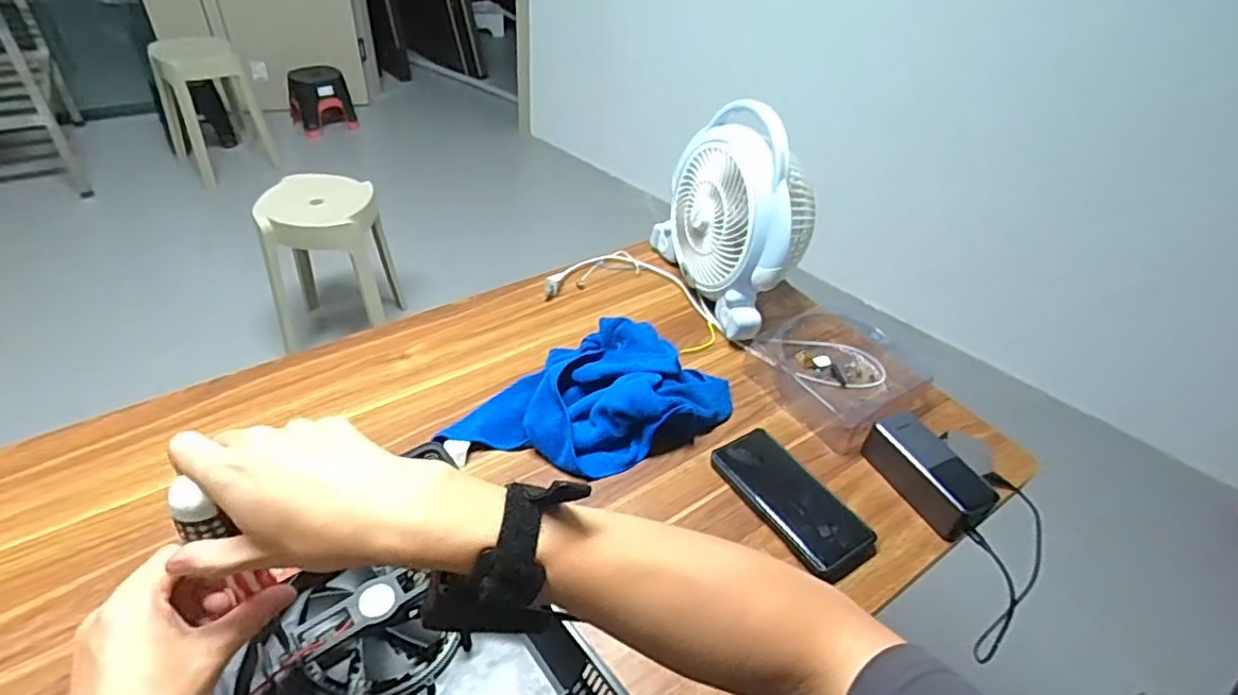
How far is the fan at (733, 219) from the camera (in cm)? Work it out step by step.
Opposite edges: (750, 99), (733, 340)
Actual size ~ 32.5 cm
Apparent size = sqrt((750 - 733)**2 + (340 - 99)**2) = 242 px
Focal length ~ 640 px
Depth = focal length * actual size / apparent size = 640 * 32.5 / 242 = 86.0 cm
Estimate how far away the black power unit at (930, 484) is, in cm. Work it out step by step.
Opposite edges: (875, 423), (978, 525)
Actual size ~ 15.2 cm
Apparent size = sqrt((978 - 875)**2 + (525 - 423)**2) = 145 px
Depth = focal length * actual size / apparent size = 640 * 15.2 / 145 = 67.1 cm
